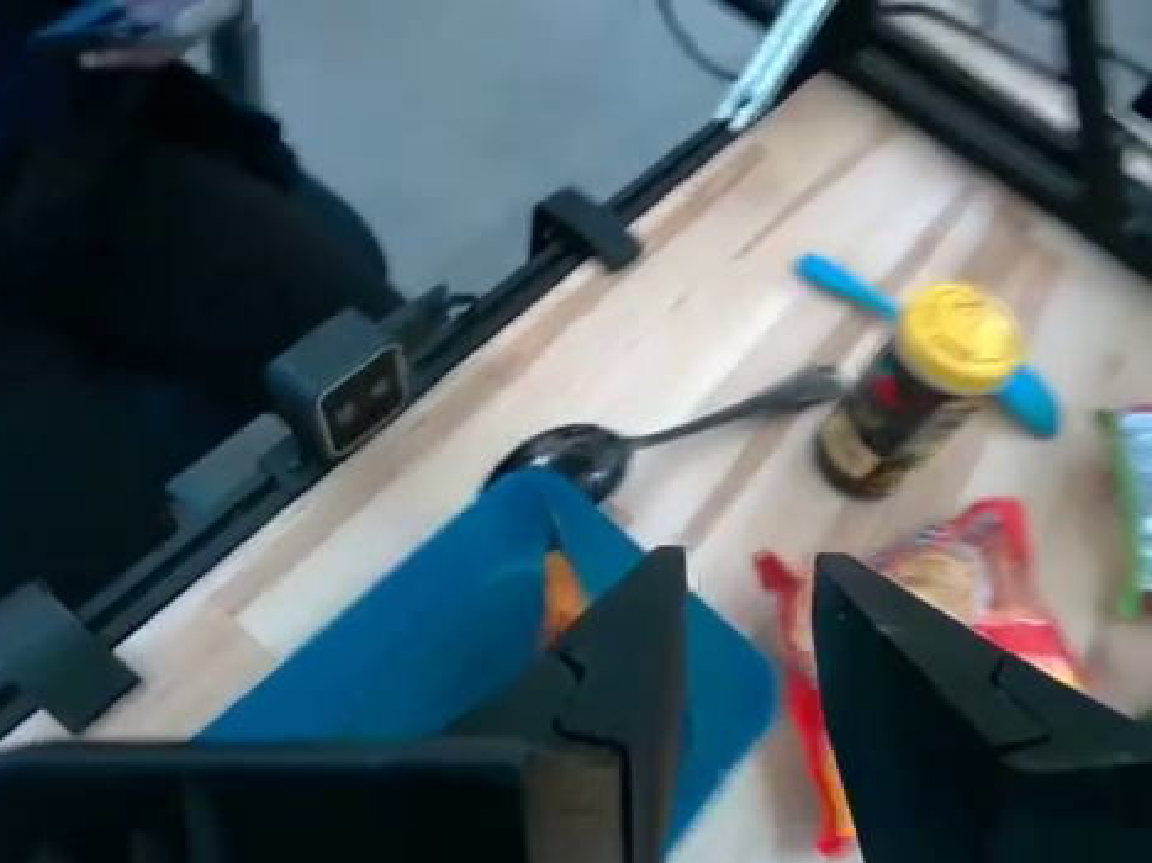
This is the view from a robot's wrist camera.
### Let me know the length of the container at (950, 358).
~11.4 cm.

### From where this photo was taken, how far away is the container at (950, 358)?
~31.2 cm.

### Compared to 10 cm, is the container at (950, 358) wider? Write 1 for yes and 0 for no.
0

